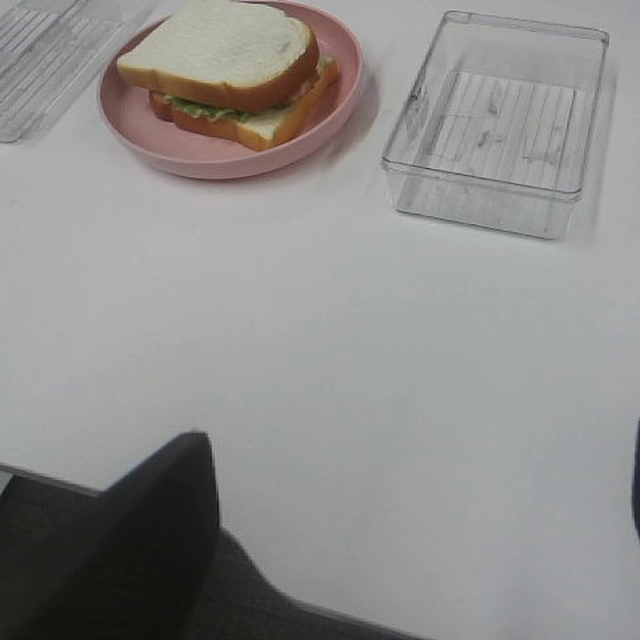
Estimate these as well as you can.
Before grasping the pink plate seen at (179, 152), does the gripper need to go left?
[A] No [B] Yes
Answer:
[B]
How much more forward travel do the fingers need to be level with the pink plate?
[A] 41.3 cm [B] 28.3 cm
Answer:
[A]
